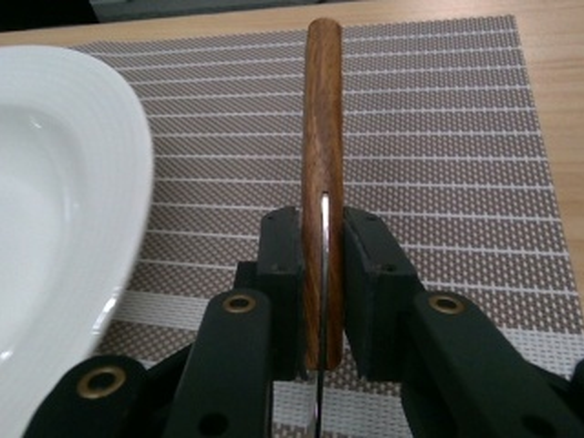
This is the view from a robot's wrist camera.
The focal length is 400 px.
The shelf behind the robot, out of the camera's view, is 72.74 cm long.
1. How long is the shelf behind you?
The shelf behind me is 72.74 cm long.
2. What's the distance to point (245, 125) from the camera position, in inches? A rough figure will do.
7 in or so.
3. Of point (152, 157) and the placemat located at (446, 137), which has the smaller depth?
Point (152, 157) is in front.
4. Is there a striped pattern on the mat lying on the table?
Yes, it has pale stripes.
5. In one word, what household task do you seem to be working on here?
Table-setting
6. point (101, 269) vs point (354, 79), which is further away
Farther: point (354, 79)
7. Is point (125, 261) further back in the scene than point (473, 110)?
No.
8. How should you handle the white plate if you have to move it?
Gently, keeping it level.
